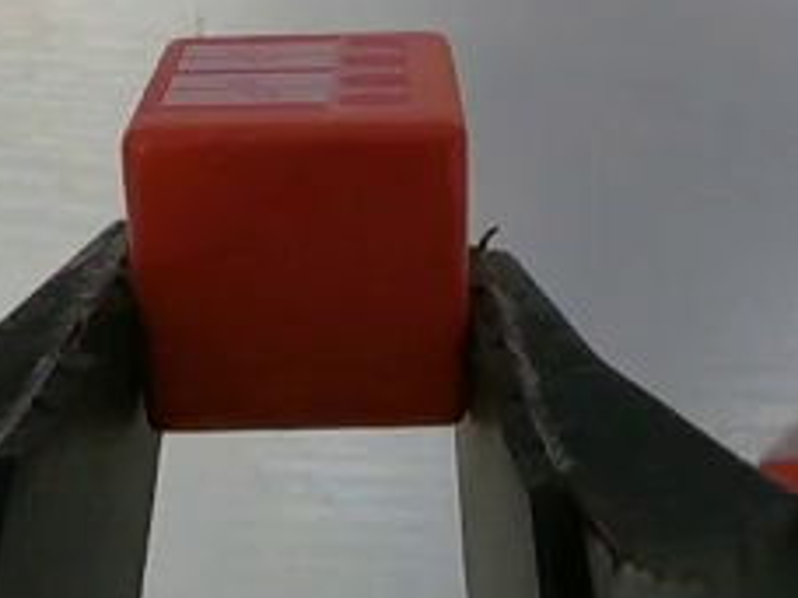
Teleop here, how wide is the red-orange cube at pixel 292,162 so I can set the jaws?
It measures about 0.031 m.

